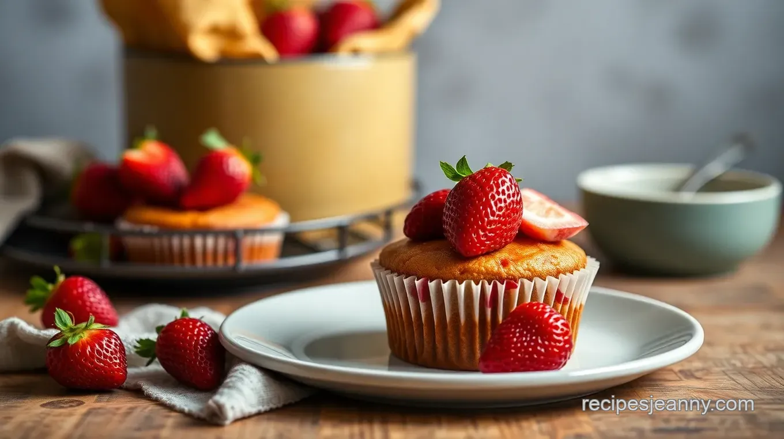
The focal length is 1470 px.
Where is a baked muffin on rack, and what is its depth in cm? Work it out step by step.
Location: (202, 211)
Edge pixels: (127, 209), (287, 214)
Size in the image = √((287 − 127)² + (214 − 209)²) = 160 px
Physical size ≈ 7.0 cm
Depth = focal length × physical size ÷ size in the image = 1470 × 7.0 ÷ 160 = 64.3 cm
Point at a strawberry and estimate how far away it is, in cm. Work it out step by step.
Location: (528, 341)
Edge pixels: (479, 360), (568, 325)
Size in the image = √((568 − 479)² + (360 − 325)²) = 96 px
Physical size ≈ 3.0 cm
Depth = focal length × physical size ÷ size in the image = 1470 × 3.0 ÷ 96 = 45.9 cm
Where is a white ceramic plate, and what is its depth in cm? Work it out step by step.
Location: (369, 367)
Edge pixels: (224, 344), (698, 348)
Size in the image = √((698 − 224)² + (348 − 344)²) = 474 px
Physical size ≈ 16.7 cm
Depth = focal length × physical size ÷ size in the image = 1470 × 16.7 ÷ 474 = 51.8 cm
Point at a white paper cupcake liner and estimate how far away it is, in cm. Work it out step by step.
Location: (466, 311)
Edge pixels: (387, 325), (589, 291)
Size in the image = √((589 − 387)² + (325 − 291)²) = 205 px
Physical size ≈ 7.1 cm
Depth = focal length × physical size ÷ size in the image = 1470 × 7.1 ÷ 205 = 50.9 cm
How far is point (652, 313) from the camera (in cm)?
53.7
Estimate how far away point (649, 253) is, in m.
0.682
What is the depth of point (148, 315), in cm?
56.9
